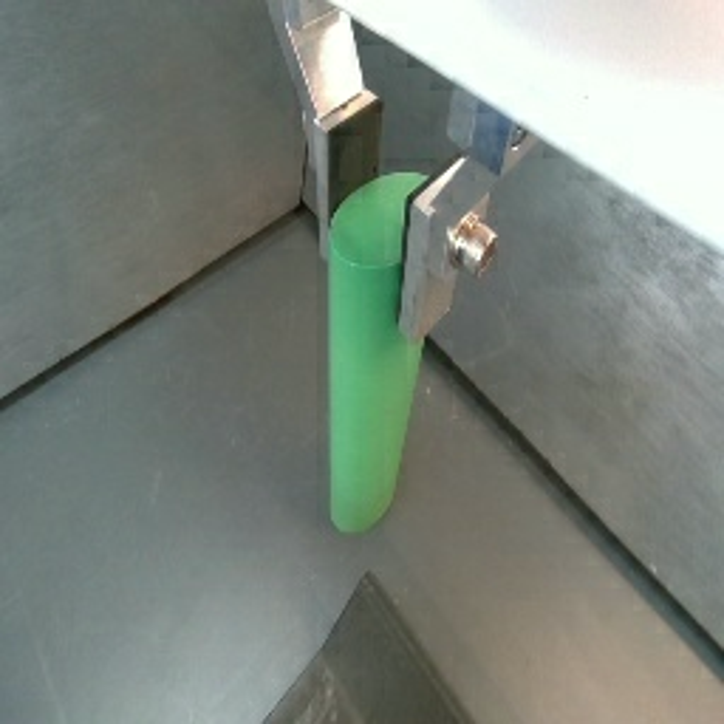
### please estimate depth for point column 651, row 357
9.3 in.

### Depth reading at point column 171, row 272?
12.3 in.

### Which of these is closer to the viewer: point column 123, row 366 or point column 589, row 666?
Point column 589, row 666.

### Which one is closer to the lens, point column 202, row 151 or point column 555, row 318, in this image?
Point column 555, row 318.

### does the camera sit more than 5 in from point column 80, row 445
Yes.

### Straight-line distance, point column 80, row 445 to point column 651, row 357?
12.9 in.

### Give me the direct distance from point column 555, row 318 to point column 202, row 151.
10.0 in.

